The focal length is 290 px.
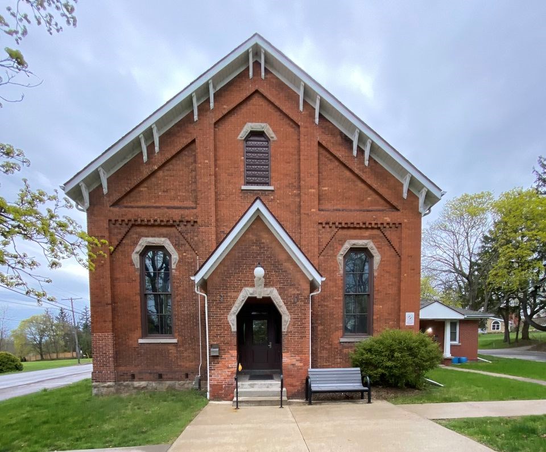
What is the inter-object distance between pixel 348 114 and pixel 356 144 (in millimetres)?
1084

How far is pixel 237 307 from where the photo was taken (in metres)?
7.97

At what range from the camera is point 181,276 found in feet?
32.1

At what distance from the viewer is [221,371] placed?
7832mm

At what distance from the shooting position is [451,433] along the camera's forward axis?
5.53 metres

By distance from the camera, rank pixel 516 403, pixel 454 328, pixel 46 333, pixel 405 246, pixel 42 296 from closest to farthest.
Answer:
pixel 42 296 < pixel 516 403 < pixel 405 246 < pixel 454 328 < pixel 46 333

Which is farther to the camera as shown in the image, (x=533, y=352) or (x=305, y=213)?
(x=533, y=352)

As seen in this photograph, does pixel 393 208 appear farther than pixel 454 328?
No

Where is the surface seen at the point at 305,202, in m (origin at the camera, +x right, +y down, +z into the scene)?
(1.14, -0.82, 10.16)

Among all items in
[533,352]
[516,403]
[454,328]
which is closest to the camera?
[516,403]

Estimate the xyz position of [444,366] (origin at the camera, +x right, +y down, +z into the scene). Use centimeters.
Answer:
(933, 763, 1555)

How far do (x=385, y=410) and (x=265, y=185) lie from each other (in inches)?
291

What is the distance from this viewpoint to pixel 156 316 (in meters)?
9.92

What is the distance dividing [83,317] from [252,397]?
254 feet

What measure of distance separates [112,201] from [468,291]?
118 feet

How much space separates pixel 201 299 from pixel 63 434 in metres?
4.62

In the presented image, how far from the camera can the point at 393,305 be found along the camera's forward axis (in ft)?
33.6

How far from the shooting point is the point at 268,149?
10.3m

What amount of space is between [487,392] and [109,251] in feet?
41.5

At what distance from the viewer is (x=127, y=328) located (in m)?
9.62

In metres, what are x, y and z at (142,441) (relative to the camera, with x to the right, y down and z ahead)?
(-2.46, 4.06, 5.39)

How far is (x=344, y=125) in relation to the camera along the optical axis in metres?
10.4

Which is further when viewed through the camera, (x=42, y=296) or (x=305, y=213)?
(x=305, y=213)
